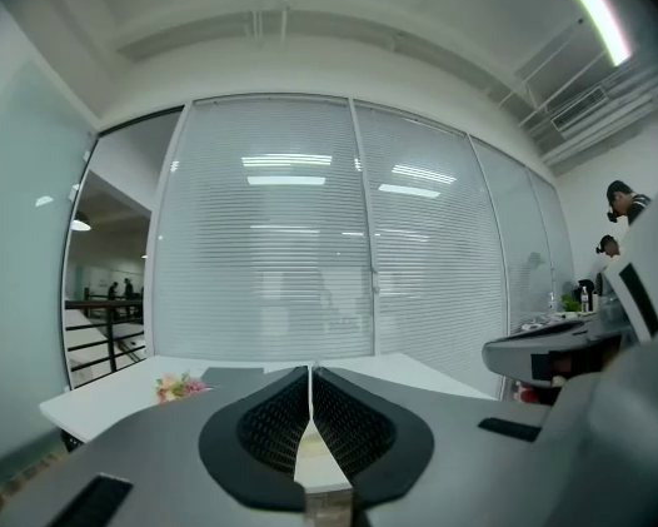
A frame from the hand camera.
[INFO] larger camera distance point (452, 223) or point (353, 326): point (452, 223)
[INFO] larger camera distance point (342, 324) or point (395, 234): point (395, 234)
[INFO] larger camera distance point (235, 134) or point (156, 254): point (235, 134)
